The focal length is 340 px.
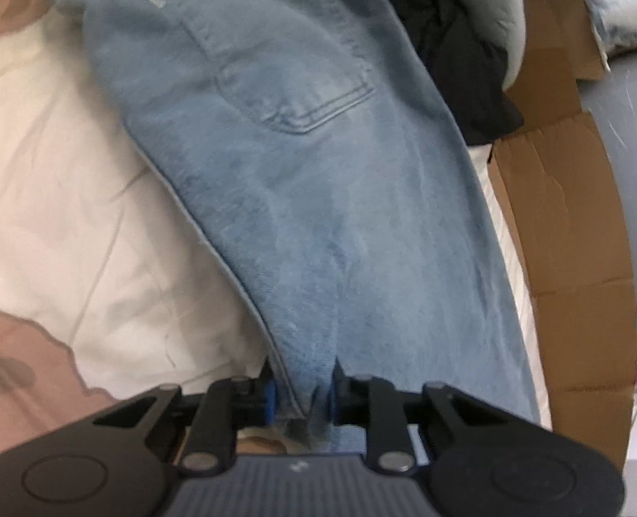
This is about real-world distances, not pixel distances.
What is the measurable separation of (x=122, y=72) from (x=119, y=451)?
6.16 inches

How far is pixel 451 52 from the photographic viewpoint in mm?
248

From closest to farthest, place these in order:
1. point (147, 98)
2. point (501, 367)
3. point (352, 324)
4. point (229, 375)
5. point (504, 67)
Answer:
1. point (147, 98)
2. point (229, 375)
3. point (352, 324)
4. point (504, 67)
5. point (501, 367)

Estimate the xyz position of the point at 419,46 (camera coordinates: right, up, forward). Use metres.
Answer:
(0.093, 0.192, 0.245)

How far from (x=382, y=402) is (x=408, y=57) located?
255mm

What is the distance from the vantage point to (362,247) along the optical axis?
21.4 cm

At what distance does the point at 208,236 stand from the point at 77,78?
0.411 ft

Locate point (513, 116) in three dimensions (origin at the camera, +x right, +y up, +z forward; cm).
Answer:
(20.6, 15.2, 28.3)

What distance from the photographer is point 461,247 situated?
0.965 ft

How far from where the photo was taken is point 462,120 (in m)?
0.272

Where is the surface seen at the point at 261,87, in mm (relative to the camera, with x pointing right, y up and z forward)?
(-30, 95, 164)

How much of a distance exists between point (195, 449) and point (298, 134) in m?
0.164

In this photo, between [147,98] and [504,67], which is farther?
[504,67]

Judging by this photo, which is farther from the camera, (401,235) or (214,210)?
(401,235)

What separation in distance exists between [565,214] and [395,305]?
444 mm

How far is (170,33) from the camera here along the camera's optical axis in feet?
0.415

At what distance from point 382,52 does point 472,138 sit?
0.415 ft

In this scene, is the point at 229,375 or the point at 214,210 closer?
the point at 214,210

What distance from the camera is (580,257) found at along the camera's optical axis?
0.443 m

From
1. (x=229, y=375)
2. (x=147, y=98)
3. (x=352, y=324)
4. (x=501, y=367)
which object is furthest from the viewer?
(x=501, y=367)

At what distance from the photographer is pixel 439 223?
0.275 meters

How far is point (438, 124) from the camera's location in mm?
261

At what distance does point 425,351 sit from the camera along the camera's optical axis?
0.252 m
